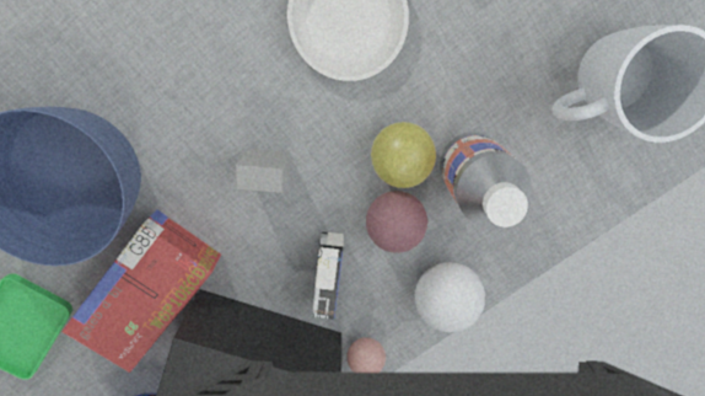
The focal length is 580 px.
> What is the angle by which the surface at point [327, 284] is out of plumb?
90 degrees
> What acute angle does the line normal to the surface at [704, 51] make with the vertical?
89 degrees
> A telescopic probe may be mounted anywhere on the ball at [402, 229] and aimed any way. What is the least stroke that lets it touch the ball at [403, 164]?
0.2 inches
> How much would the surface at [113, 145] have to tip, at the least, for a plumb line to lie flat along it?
6 degrees
